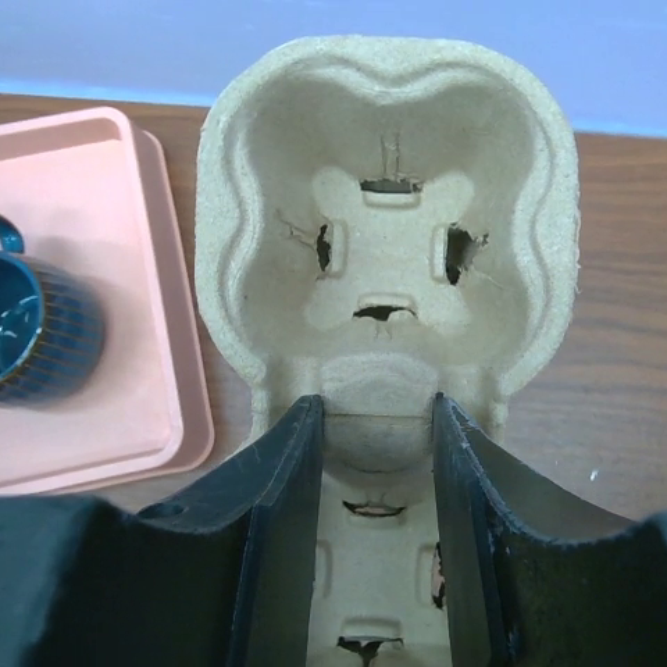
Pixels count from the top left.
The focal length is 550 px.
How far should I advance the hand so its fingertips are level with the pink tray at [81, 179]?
22.4 centimeters from the fingertips.
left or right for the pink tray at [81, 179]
I'm going with left.
